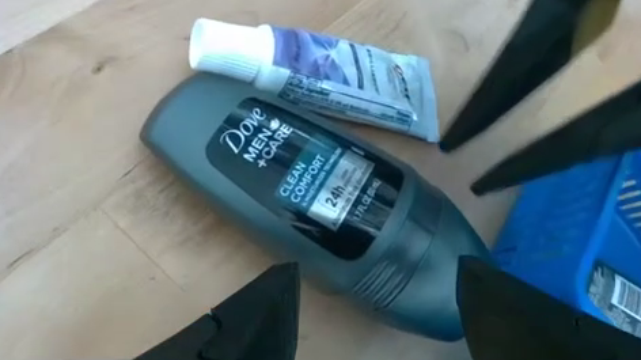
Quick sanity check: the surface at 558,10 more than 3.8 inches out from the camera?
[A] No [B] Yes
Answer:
[B] Yes
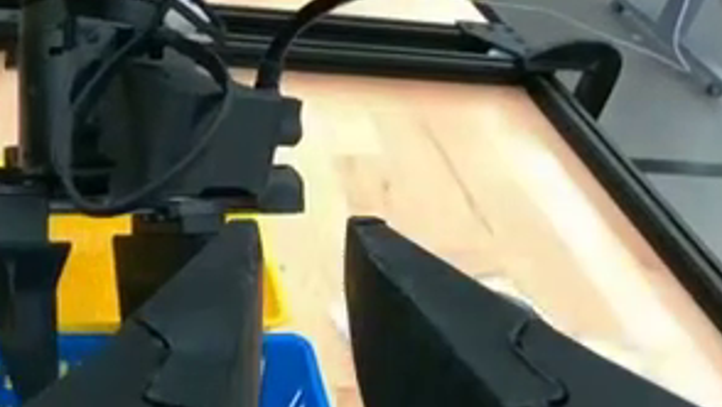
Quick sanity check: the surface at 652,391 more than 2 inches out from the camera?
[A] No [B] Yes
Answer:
[B] Yes
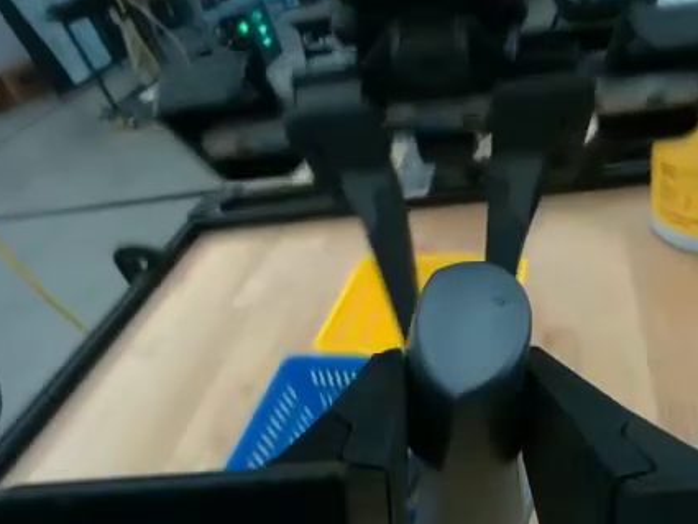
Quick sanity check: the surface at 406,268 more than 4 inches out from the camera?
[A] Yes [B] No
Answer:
[A] Yes
